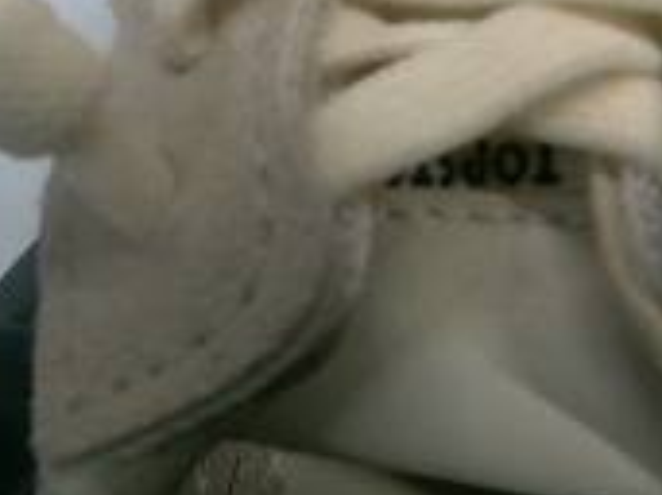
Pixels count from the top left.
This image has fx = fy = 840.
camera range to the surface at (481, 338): 5.5 centimeters
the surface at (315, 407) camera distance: 5.9 centimeters
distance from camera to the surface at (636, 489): 5.3 centimeters
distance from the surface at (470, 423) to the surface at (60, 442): 2.5 centimeters
